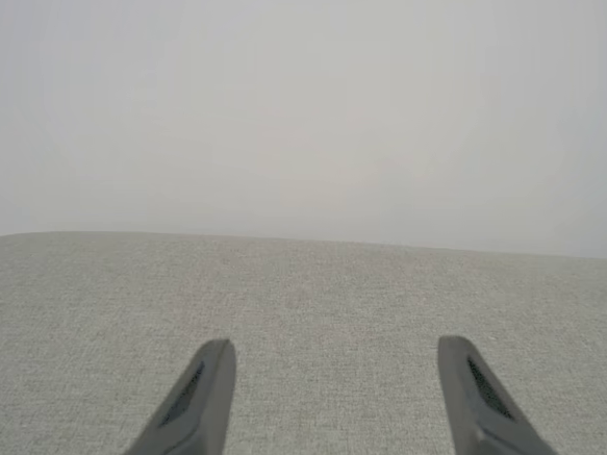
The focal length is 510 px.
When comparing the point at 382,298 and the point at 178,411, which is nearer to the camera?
the point at 178,411

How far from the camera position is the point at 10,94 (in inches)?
22.88

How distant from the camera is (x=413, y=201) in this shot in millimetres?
635

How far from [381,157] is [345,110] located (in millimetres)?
70

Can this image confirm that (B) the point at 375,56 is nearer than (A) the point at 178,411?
No

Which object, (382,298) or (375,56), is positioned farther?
(375,56)

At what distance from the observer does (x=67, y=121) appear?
1.947 ft

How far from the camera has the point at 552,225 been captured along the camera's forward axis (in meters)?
0.650

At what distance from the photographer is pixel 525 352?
312mm

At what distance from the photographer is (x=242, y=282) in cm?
39.1

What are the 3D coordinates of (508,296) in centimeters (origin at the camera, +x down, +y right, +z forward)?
(5.3, 15.7, 38.0)

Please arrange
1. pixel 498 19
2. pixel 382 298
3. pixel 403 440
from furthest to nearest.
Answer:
pixel 498 19
pixel 382 298
pixel 403 440

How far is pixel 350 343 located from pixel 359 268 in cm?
11.1

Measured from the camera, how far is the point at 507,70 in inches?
22.49

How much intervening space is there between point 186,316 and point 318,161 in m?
0.313

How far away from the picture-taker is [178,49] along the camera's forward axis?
1.843 ft

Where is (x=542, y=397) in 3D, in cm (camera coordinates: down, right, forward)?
(9.6, 13.6, 27.5)

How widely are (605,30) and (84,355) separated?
1.970 feet

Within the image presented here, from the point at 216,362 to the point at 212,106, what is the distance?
1.720ft

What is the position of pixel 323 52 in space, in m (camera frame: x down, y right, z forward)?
(-0.186, 0.021, 0.563)

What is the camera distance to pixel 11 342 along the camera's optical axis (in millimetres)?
327

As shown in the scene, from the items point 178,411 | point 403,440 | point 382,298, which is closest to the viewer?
point 178,411

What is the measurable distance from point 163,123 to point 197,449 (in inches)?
21.84
